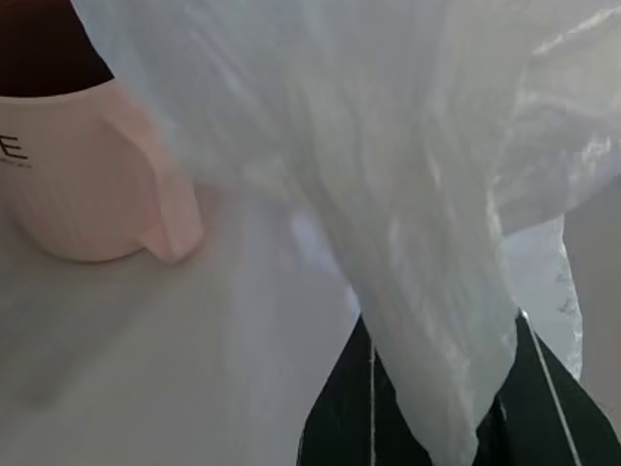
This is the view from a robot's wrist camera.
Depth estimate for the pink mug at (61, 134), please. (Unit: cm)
21.0 cm
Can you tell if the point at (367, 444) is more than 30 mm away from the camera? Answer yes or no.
yes
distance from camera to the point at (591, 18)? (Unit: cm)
9.6 cm
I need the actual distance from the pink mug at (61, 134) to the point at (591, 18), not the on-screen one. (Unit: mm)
174 mm
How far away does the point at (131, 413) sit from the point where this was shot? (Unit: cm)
22.9 cm
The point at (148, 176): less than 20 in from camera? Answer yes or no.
yes
